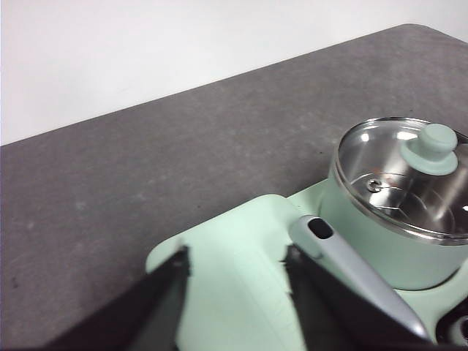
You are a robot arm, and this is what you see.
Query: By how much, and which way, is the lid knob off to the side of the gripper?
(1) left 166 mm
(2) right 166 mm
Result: 2
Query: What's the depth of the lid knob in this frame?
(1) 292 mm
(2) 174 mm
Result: 1
